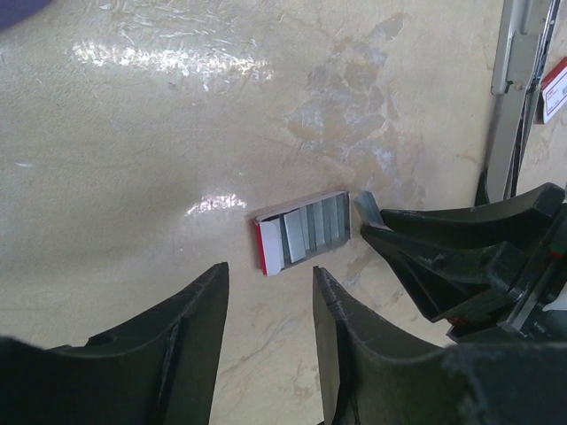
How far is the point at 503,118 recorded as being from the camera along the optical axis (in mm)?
312

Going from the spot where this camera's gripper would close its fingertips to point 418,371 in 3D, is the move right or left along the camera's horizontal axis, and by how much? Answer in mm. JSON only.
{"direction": "right", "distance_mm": 23}

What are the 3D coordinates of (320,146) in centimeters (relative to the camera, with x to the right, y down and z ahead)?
(2.0, -4.5, 22.7)

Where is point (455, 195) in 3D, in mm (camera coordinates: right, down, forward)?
(159, -19, 327)

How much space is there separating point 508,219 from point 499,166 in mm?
172

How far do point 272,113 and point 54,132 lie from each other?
0.109 m

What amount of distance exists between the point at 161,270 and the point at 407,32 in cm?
22.7

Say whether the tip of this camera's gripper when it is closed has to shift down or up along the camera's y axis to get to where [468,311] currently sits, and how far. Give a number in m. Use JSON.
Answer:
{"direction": "down", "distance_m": 0.030}

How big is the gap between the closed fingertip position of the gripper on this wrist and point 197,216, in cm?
6.9

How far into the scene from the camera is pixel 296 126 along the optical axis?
0.700ft

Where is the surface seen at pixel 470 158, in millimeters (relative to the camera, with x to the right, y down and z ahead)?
(172, -54, 324)

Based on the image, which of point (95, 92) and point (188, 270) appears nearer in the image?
point (95, 92)

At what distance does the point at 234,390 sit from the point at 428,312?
0.487 feet

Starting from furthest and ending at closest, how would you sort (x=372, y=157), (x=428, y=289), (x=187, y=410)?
(x=372, y=157) > (x=428, y=289) > (x=187, y=410)

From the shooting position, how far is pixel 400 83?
250 millimetres

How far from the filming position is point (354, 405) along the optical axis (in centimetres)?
6.3

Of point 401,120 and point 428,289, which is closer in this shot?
point 428,289

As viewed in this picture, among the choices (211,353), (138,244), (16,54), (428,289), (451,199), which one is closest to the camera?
(211,353)

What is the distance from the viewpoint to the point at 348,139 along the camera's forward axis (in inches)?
9.39

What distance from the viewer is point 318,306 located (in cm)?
11.5

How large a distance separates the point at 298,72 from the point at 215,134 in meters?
0.063

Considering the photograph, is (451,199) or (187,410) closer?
(187,410)

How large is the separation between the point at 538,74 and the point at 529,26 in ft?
0.133

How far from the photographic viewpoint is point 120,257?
7.05 inches

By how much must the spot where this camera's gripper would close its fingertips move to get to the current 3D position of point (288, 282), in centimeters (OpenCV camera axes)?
(0.8, 2.4, 9.8)

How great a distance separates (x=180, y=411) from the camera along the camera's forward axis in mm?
78

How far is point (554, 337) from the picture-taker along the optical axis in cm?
16.6
